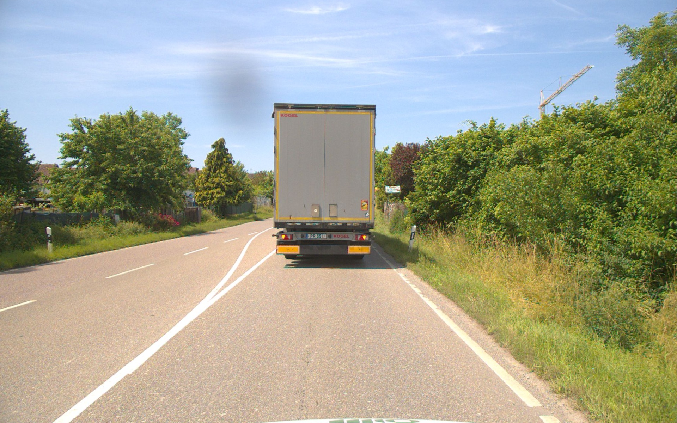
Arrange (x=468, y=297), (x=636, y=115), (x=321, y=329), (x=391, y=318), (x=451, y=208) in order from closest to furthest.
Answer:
1. (x=321, y=329)
2. (x=391, y=318)
3. (x=468, y=297)
4. (x=636, y=115)
5. (x=451, y=208)

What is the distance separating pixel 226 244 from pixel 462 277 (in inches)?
513

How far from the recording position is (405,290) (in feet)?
34.6

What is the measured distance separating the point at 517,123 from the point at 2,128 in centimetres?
1944

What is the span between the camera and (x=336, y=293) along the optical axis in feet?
33.5

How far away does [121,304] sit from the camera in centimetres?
900

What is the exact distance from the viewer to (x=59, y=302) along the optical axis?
9231 millimetres

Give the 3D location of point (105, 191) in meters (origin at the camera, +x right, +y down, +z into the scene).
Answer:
(-13.06, -0.84, 31.23)

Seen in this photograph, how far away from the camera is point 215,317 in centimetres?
785

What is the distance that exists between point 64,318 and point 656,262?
9.07m

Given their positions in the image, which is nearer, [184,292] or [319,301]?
[319,301]

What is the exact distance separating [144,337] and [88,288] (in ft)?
15.9

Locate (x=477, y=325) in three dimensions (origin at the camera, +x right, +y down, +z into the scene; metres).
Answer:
(1.74, 1.46, 7.42)

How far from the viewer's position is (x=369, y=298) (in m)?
9.60

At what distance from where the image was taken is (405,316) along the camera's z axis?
8116 mm

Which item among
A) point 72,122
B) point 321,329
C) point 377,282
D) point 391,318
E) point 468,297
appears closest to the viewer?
point 321,329

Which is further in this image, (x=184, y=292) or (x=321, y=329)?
(x=184, y=292)

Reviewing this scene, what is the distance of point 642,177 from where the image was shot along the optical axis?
981 cm

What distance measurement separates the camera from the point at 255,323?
764 centimetres

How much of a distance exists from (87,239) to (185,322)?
17777 millimetres

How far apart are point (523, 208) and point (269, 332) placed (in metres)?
7.14

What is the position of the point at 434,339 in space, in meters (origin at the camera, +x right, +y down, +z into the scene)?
(1.05, 1.45, 6.62)

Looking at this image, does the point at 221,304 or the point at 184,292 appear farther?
the point at 184,292
